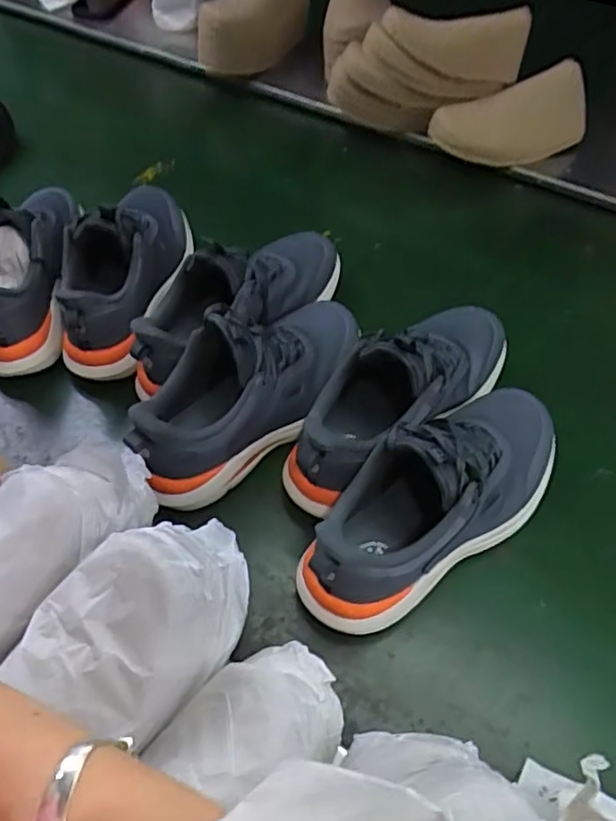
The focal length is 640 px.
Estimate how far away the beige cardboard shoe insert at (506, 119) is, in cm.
83.6
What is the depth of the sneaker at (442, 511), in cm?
55.3
